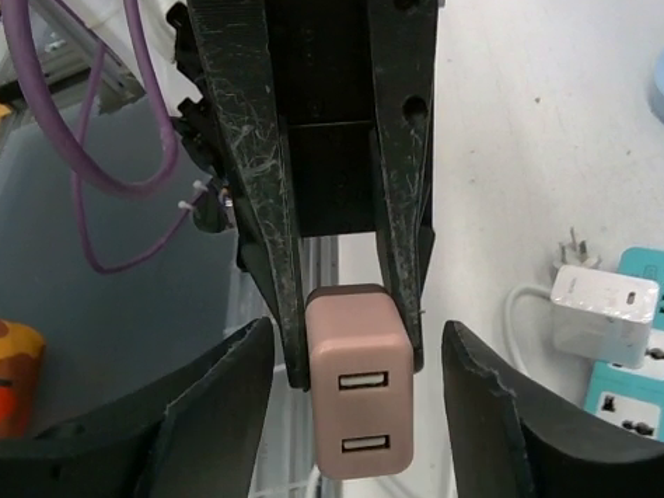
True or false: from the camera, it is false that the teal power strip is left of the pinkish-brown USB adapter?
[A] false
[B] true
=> B
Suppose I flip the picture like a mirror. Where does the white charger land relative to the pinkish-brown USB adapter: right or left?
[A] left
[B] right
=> A
